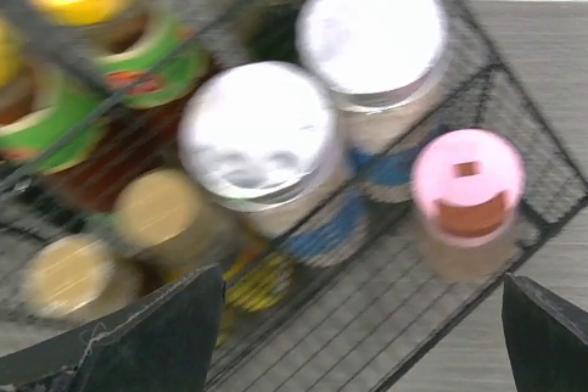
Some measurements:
1. To find the silver-lidded jar @ [373, 21] in the image after spotting the pink-capped jar @ [469, 171], should I look left or right?
left
2. Suppose the silver-lidded jar @ [373, 21] is moved to where the pink-capped jar @ [469, 171] now sits. Which way does it go in the image, left or right?
right
